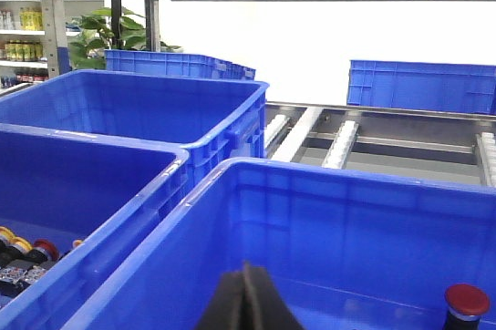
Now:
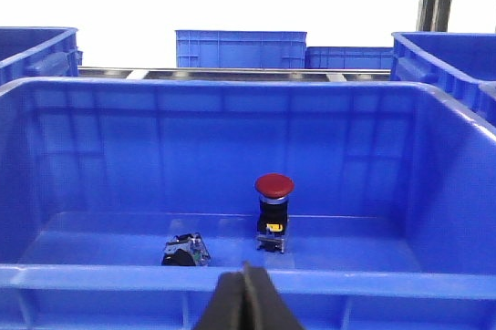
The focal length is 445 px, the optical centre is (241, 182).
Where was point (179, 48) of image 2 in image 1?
[352, 78]
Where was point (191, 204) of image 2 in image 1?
[368, 287]
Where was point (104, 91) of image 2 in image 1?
[299, 177]
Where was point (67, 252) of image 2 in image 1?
hidden
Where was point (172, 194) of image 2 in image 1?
[350, 274]
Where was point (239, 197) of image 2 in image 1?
[420, 290]
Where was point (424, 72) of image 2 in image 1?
out of view
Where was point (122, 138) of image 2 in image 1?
[309, 218]
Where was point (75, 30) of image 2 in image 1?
[266, 86]
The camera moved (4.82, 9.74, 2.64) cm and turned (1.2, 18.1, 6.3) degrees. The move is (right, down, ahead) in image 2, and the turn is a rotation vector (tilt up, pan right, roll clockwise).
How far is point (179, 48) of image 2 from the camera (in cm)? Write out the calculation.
Match in image 1: (352, 78)
Lens distortion: small
Corrected for the turn = (352, 78) rotated by (-1.2, -18.1, -6.3) degrees = (198, 87)
Shift in y = 87 - 48 = 39 px
Pixels from centre = 87 - 182 = -95 px
Depth = (focal length * move down - pixels from centre * move ahead) / shift = (445 * 9.74 - (-95) * 2.64) / 39 = (4334.3 - (-250.8)) / 39 = 4585.1 / 39 = 117.6 cm
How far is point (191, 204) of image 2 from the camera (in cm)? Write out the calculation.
Match in image 1: (368, 287)
Lens distortion: small
Corrected for the turn = (368, 287) rotated by (-1.2, -18.1, -6.3) degrees = (235, 286)
Shift in y = 286 - 204 = 82 px
Pixels from centre = 286 - 182 = 104 px
Depth = (focal length * move down - pixels from centre * move ahead) / shift = (445 * 9.74 - 104 * 2.64) / 82 = (4334.3 - 274.56) / 82 = 4059.74 / 82 = 49.5 cm
